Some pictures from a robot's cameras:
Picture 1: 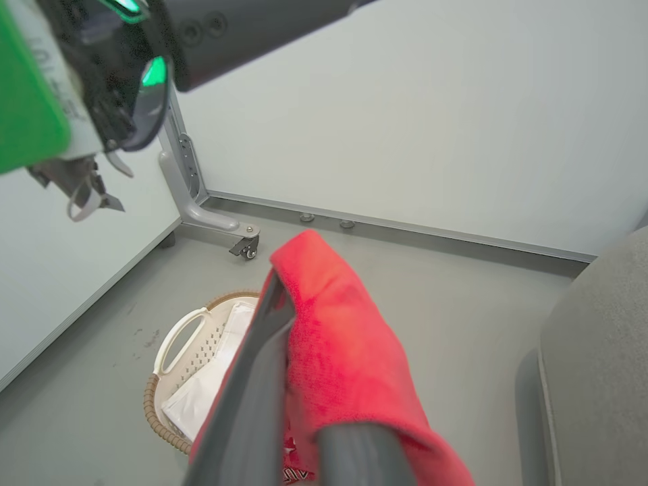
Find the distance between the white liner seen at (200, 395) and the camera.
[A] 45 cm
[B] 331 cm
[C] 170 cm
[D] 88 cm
[A]
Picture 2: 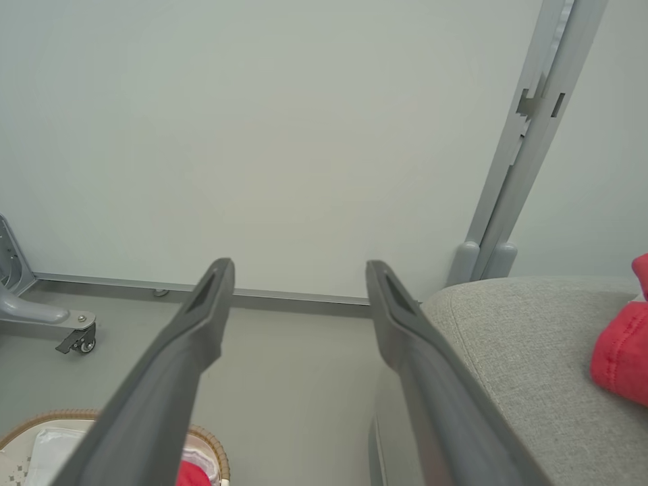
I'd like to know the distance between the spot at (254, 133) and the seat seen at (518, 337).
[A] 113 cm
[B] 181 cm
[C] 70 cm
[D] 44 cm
[D]
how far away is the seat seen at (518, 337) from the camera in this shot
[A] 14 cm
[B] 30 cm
[B]
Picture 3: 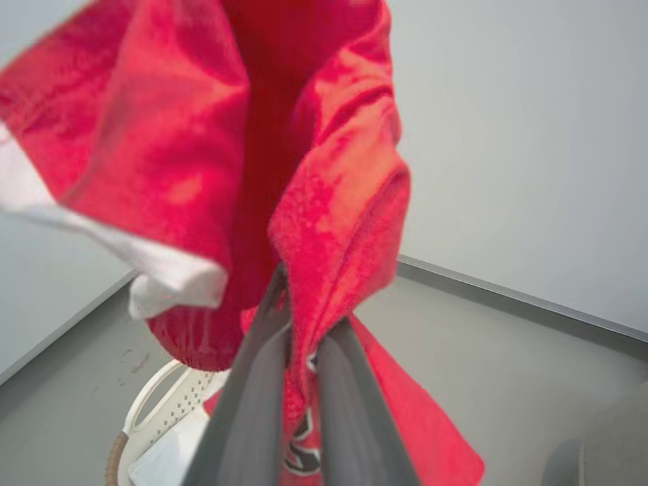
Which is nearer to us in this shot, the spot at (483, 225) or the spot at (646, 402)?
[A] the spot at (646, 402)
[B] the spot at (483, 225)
[A]
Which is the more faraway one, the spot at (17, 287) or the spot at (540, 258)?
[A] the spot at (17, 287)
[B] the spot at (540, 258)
[B]
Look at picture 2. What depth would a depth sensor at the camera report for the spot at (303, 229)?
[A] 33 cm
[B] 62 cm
[B]
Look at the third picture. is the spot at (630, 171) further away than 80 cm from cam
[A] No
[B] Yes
[A]
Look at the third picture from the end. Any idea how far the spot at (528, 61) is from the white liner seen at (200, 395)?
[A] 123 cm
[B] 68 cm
[B]
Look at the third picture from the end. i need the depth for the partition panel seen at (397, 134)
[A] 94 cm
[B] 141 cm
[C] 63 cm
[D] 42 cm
[C]
